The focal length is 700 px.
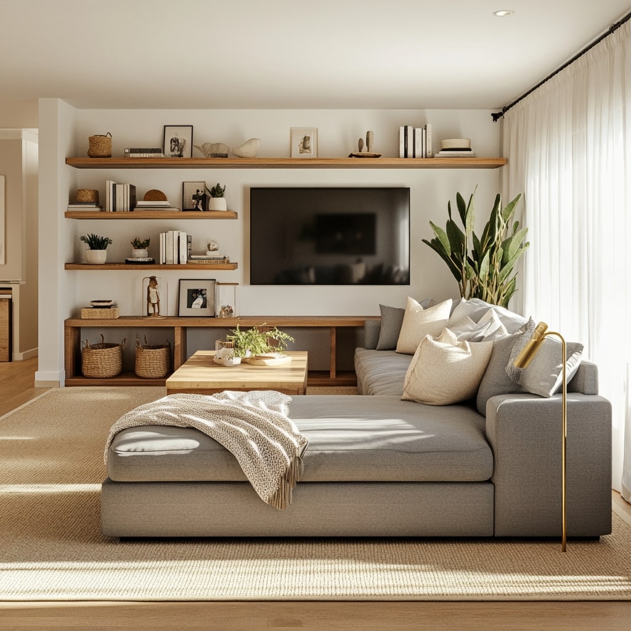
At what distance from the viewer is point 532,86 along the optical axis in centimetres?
566

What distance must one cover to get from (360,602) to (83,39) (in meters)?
3.82

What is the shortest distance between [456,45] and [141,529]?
3573 mm

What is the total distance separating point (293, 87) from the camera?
573 centimetres

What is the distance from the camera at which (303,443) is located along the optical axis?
2.76 metres

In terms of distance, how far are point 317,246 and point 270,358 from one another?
2.31m

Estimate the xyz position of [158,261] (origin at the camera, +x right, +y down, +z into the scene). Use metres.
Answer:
(-1.49, -0.51, 6.67)

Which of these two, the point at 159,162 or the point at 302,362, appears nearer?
the point at 302,362

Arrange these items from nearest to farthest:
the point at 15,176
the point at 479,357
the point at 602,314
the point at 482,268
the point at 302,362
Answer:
the point at 479,357 < the point at 602,314 < the point at 302,362 < the point at 482,268 < the point at 15,176

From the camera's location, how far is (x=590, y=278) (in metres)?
4.26

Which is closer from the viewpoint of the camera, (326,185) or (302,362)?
(302,362)

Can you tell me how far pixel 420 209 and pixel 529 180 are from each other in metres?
1.23

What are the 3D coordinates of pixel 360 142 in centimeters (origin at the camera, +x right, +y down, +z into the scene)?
(41, -158, 638)

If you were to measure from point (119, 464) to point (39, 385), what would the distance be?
399 cm

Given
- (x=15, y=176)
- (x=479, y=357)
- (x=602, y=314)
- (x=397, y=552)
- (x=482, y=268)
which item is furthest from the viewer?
(x=15, y=176)

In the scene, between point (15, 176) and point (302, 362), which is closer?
point (302, 362)

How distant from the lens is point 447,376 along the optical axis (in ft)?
10.8

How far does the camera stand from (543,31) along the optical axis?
427cm

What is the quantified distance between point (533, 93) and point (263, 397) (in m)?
3.64

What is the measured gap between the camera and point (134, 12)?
397 centimetres

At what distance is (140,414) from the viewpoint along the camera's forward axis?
9.77 feet

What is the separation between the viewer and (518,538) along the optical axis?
2863mm

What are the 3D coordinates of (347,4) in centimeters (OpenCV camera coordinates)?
(18, -170, 384)
